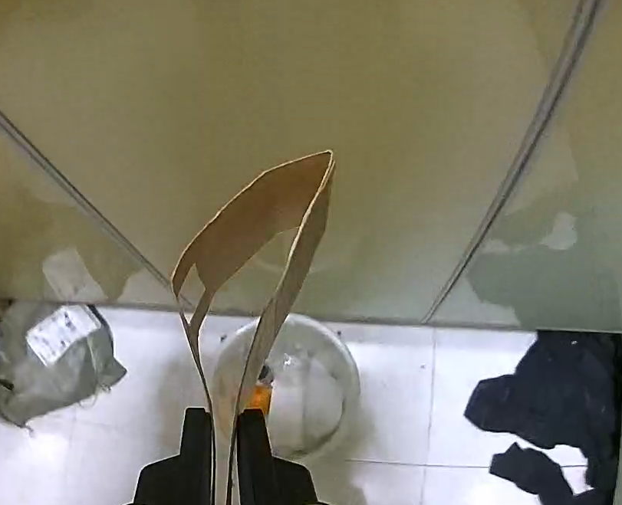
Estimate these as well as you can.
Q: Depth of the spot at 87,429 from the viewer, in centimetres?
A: 65.7cm
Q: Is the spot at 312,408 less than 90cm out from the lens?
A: yes
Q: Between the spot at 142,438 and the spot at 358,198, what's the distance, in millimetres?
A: 542mm
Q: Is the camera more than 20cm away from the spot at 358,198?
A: yes
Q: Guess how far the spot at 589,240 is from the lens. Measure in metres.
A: 0.348m
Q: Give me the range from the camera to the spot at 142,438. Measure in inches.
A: 25.6in
